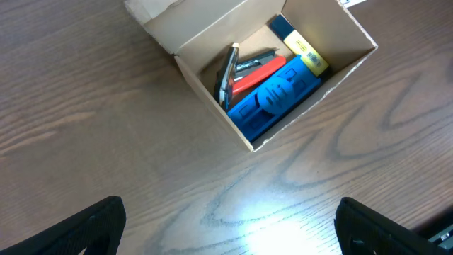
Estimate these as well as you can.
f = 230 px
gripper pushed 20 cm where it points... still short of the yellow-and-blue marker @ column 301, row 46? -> yes
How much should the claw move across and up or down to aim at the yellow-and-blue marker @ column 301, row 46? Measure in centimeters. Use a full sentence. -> To aim the arm at the yellow-and-blue marker @ column 301, row 46, jog it 11.0 cm right and 3.1 cm up.
